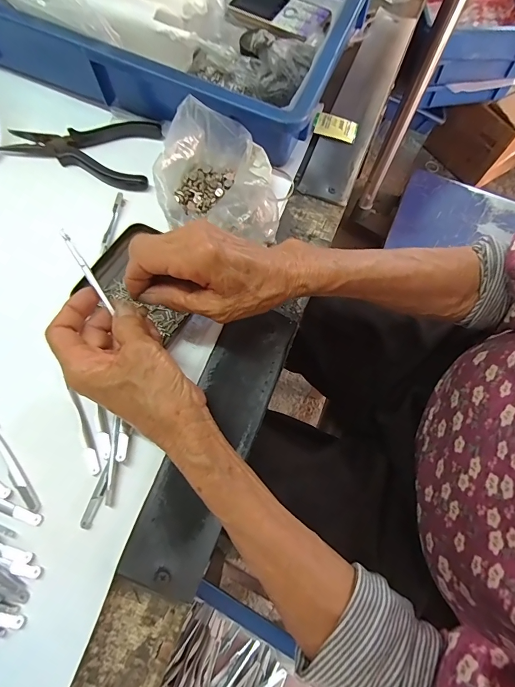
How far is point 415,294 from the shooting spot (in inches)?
12.07

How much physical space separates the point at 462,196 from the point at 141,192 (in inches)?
43.51

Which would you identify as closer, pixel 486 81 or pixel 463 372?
pixel 463 372

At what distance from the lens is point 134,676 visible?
9.00 inches

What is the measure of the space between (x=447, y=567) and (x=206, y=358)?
0.230m

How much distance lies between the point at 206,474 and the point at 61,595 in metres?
0.131

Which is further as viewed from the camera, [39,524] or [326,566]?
[39,524]

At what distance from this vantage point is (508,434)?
25.0 centimetres

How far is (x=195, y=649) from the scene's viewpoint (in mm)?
366

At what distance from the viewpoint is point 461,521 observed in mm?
265

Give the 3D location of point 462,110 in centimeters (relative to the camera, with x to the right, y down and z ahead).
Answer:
(64.5, -73.3, 119.0)

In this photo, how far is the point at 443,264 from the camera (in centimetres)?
30.0

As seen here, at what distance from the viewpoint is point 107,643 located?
235 mm

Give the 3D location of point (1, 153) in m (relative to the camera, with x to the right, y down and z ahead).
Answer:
(-0.261, -0.194, 0.385)

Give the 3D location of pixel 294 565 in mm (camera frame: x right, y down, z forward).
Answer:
(21, 126, 215)

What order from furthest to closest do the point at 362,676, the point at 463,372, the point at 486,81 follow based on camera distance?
1. the point at 486,81
2. the point at 463,372
3. the point at 362,676

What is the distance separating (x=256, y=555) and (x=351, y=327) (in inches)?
9.58

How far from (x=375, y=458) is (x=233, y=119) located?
340 mm

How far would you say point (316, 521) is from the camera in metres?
0.335

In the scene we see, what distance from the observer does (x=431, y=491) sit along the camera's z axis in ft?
0.987

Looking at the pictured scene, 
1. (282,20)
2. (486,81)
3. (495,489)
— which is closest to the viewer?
(495,489)

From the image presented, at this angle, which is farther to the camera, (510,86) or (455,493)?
(510,86)

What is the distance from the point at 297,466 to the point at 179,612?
0.152m
